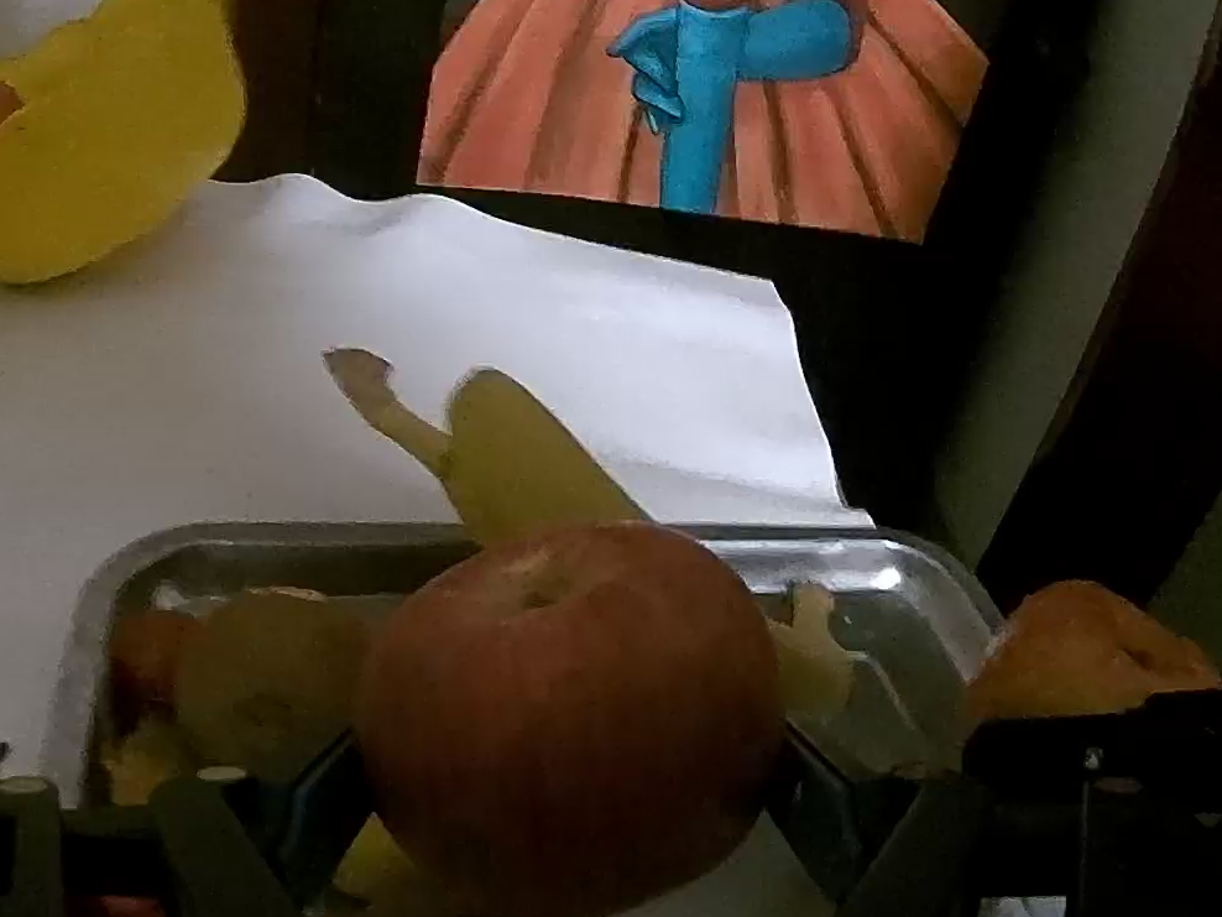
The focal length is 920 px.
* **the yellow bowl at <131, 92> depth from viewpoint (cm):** 32.3
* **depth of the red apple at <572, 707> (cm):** 11.4
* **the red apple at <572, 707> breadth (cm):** 6.0
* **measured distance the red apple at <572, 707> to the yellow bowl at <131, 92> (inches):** 13.4
